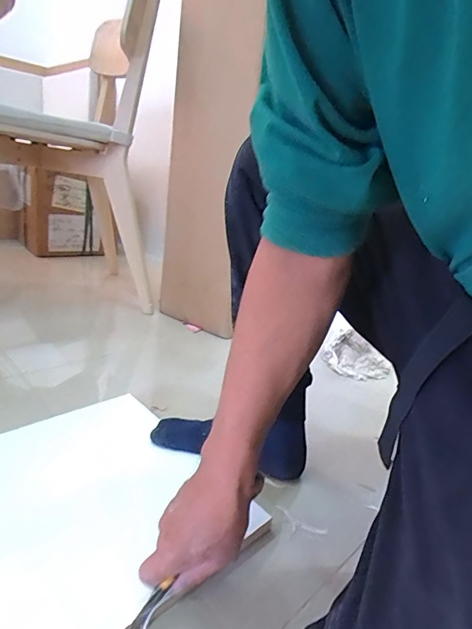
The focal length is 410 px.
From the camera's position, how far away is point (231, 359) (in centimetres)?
36.9

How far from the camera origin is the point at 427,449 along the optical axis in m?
0.311

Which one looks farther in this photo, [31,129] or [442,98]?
[31,129]

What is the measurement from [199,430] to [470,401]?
1.289 ft

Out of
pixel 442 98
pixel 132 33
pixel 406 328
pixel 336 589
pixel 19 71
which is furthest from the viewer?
pixel 19 71

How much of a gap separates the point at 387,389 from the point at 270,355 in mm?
671

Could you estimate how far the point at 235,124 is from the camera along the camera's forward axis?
1.097 m

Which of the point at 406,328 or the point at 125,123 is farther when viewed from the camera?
the point at 125,123

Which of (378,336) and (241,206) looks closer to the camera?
(378,336)

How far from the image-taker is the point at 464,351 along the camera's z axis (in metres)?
0.319

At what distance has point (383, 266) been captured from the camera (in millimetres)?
427

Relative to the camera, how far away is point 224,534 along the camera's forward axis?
361 mm

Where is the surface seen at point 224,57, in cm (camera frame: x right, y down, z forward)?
(-3.0, -64.7, 100.3)

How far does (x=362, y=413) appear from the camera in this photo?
910mm

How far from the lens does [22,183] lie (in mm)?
1606

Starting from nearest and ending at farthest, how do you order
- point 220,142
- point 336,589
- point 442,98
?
point 442,98
point 336,589
point 220,142

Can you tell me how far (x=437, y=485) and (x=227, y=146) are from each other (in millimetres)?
1024

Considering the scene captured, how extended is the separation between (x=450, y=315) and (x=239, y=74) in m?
0.958

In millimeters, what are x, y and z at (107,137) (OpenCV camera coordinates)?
(-324, -448, 998)

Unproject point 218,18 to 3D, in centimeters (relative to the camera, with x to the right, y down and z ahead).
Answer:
(-4.4, -71.4, 95.6)

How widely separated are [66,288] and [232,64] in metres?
0.864

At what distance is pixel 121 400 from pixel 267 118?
1.779 ft

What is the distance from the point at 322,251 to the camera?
1.099 feet
